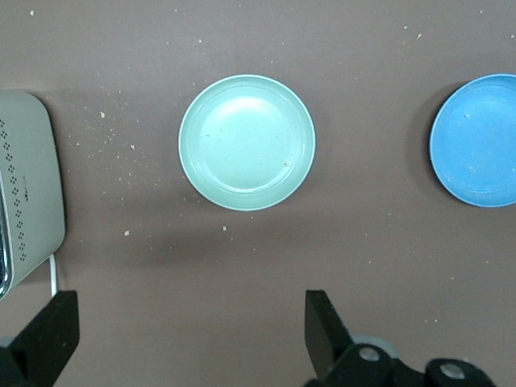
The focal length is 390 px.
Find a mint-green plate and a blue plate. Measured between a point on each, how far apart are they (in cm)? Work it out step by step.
Mint-green plate: at (247, 142), depth ≈ 57.6 cm
Blue plate: at (484, 140), depth ≈ 57.5 cm
Difference across the image ≈ 35.9 cm
Depth difference = 57.6 - 57.5 = 0.1 cm
Distance = √(difference across the image² + depth difference²) = √(35.9² + 0.1²) = 35.9 cm
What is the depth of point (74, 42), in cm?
56.1
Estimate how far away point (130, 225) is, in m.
0.60
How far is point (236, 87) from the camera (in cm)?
55.8
